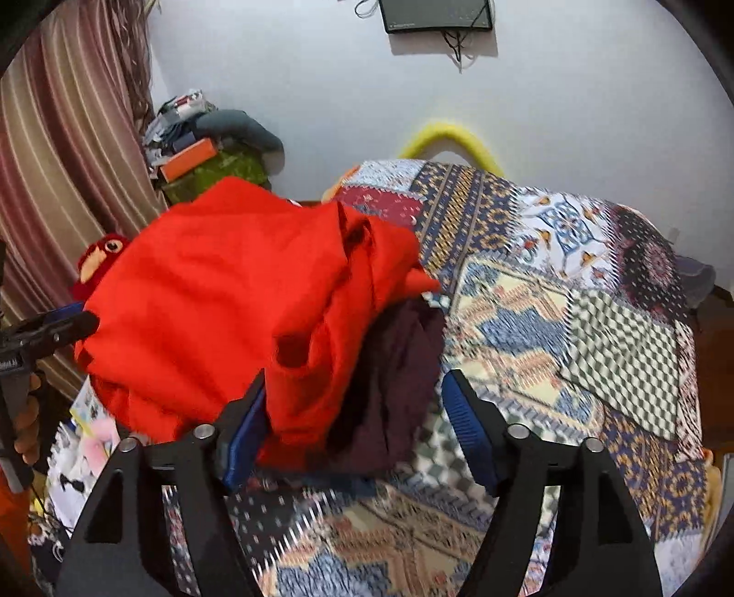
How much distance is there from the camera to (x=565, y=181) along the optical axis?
2.995 ft

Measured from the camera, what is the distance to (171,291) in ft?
0.480

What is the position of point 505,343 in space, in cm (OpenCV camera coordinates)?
(16.6, 4.4, 28.4)

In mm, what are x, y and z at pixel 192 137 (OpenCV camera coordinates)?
(-744, -752, 951)

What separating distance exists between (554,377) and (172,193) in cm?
167.0

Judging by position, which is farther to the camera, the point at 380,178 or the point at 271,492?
the point at 380,178

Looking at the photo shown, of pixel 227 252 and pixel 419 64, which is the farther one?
pixel 419 64

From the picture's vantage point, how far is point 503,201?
43.5 centimetres

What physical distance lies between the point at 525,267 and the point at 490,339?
15.7 cm

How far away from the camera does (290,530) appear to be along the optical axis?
0.638ft

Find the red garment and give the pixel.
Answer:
(220, 294)

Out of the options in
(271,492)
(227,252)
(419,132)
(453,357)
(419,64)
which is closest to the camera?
(227,252)

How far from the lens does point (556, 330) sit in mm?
284

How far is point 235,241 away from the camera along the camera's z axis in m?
0.170

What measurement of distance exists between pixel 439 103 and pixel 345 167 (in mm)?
591

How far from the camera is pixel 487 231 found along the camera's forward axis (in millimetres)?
412

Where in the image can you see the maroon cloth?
(395, 377)

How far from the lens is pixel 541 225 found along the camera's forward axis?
381mm

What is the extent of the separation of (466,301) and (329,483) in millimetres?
279
